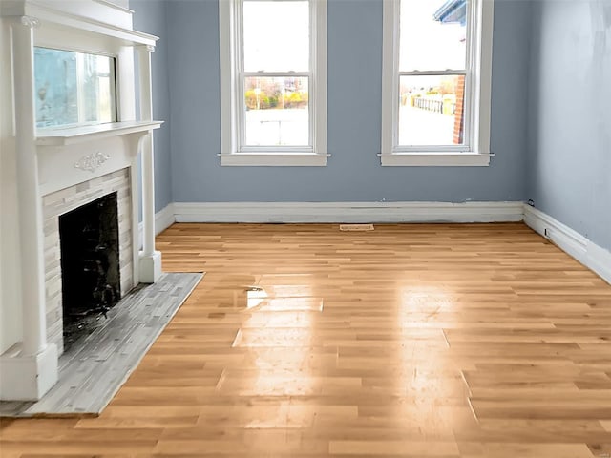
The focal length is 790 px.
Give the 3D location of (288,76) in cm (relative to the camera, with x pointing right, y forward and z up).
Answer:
(-15, 721, 140)

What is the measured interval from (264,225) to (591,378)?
4131 mm

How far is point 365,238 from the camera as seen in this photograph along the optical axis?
21.5ft

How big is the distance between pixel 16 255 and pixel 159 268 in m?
1.96

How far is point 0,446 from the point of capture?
2.76m

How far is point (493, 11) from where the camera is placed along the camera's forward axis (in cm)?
695

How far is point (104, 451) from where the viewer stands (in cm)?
271

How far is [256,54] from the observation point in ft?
23.7

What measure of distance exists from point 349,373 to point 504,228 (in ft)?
12.7

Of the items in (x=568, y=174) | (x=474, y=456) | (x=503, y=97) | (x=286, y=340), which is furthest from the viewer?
(x=503, y=97)

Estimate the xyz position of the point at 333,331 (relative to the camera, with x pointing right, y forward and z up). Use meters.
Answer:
(0.14, 4.04, -0.53)

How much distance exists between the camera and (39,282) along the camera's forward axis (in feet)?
10.2

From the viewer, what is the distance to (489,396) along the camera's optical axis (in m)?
3.18

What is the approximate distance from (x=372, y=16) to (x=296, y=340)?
3.97 meters

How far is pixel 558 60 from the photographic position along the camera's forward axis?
623 centimetres

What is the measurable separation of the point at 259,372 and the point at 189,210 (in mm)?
4010

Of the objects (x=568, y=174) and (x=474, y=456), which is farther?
(x=568, y=174)

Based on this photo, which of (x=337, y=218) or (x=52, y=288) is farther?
(x=337, y=218)

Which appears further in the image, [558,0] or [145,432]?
[558,0]

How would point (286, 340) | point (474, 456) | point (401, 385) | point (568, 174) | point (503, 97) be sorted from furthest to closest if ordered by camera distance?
1. point (503, 97)
2. point (568, 174)
3. point (286, 340)
4. point (401, 385)
5. point (474, 456)

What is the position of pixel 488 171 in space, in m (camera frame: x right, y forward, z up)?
(1.68, 7.21, 0.53)

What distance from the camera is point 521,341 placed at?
389cm

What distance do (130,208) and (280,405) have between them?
2147 mm
